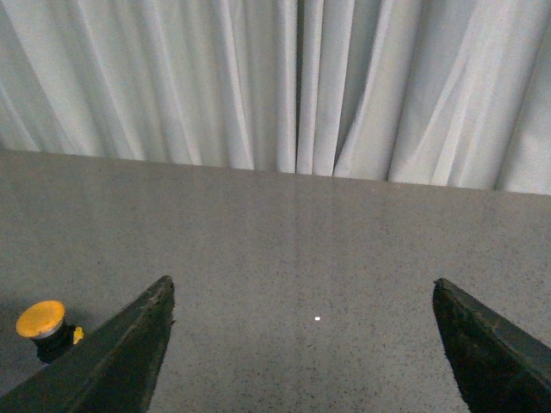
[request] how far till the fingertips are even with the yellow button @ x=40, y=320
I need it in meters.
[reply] ~0.131 m
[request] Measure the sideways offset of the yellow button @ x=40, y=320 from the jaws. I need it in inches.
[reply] Left by 8.4 in
